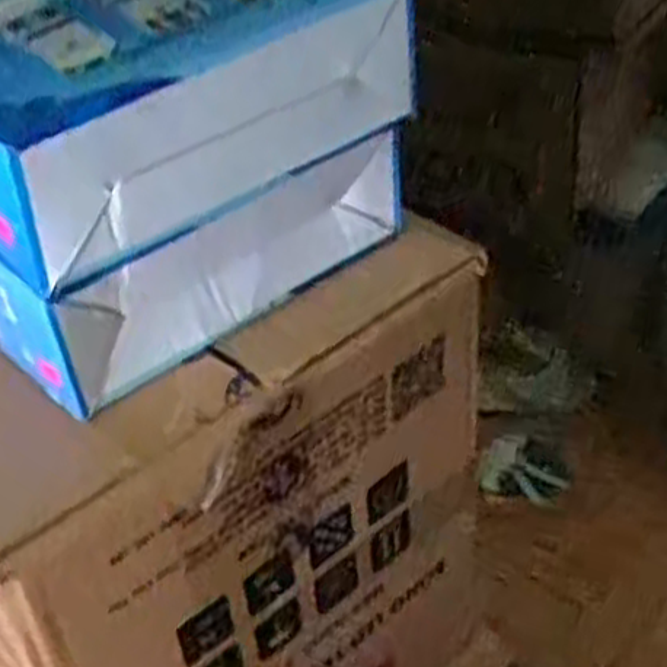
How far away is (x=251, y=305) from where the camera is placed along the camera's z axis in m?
0.585

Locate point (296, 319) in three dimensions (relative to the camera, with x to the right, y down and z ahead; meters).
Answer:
(-0.020, -0.007, 0.596)

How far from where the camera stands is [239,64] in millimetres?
503

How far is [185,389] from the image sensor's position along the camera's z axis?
1.799 feet

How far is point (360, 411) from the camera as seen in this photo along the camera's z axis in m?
0.606

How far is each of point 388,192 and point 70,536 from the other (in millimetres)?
260

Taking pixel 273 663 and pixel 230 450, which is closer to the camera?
pixel 230 450

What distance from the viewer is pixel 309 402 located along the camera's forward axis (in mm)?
569

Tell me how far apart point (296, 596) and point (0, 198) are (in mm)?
296

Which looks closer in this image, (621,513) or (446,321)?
(446,321)

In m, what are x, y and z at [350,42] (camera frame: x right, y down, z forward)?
(0.008, -0.138, 0.526)

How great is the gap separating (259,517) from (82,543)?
11.2 cm

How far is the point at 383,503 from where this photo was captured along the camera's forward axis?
67.0 centimetres

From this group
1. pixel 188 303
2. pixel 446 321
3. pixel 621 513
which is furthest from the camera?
pixel 621 513

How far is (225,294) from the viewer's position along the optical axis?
1.881 feet

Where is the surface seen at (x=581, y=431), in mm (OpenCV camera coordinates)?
(247, 98, 1087)

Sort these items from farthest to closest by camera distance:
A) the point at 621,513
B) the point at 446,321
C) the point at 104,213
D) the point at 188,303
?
the point at 621,513
the point at 446,321
the point at 188,303
the point at 104,213

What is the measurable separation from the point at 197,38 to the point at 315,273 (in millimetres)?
151

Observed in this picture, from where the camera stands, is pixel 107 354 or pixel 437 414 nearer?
pixel 107 354

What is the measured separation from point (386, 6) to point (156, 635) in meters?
0.340

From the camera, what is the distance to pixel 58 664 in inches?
20.72

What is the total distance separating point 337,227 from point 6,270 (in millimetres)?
186

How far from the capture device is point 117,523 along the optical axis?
509 millimetres
